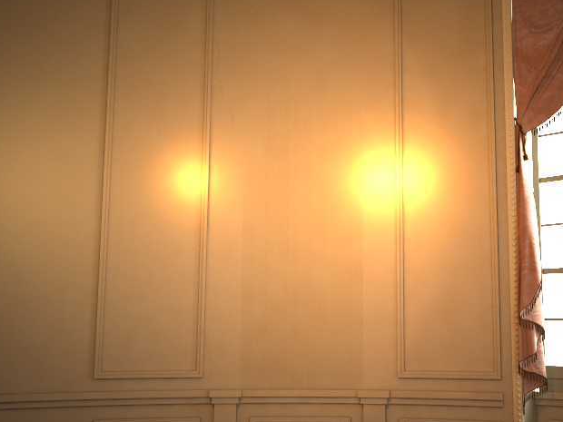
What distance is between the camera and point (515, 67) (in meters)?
5.30

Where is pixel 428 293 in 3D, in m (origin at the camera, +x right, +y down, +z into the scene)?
(0.99, 0.56, 5.37)

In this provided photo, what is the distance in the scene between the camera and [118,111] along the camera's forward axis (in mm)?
5737

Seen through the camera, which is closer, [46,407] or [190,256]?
[46,407]

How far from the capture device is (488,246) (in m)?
5.23

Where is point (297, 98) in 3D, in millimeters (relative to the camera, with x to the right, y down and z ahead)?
(118, -812, 5830)

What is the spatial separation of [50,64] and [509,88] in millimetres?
3109

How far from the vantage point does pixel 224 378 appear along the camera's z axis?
5550 mm

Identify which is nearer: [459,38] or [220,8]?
[459,38]

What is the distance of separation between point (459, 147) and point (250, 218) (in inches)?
60.8

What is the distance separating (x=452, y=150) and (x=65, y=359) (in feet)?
9.58

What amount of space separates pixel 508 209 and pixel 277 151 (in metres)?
1.69

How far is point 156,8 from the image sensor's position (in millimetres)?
5905

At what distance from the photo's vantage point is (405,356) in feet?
17.6

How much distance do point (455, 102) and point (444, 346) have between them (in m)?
1.67

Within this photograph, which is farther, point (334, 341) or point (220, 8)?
point (220, 8)

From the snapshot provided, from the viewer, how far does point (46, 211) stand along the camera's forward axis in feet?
18.0

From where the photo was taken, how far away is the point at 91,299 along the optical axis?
5503 millimetres

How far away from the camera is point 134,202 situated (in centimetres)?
567

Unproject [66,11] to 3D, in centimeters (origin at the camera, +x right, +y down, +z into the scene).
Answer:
(-147, -138, 573)

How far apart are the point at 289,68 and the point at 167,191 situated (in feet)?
4.08
